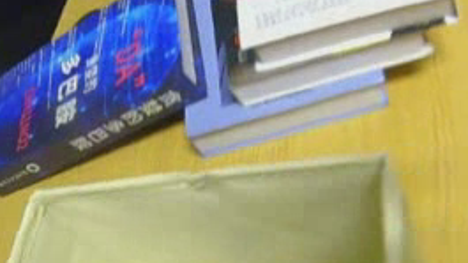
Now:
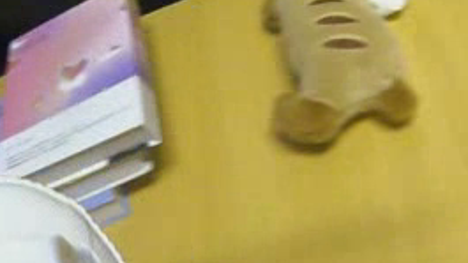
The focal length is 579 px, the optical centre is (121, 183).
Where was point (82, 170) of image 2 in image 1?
[355, 40]
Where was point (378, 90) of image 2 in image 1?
out of view
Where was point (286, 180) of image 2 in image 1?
out of view
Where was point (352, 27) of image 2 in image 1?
out of view
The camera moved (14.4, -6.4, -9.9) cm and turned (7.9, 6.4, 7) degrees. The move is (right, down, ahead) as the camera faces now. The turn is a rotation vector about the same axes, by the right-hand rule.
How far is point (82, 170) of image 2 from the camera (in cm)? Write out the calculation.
Match in image 1: (355, 40)
Lens distortion: too large to triangulate
Estimated depth ≈ 49.5 cm
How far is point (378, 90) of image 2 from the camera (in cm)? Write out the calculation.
Match in image 1: out of view, so can't triangulate
Estimated depth ≈ 41.9 cm
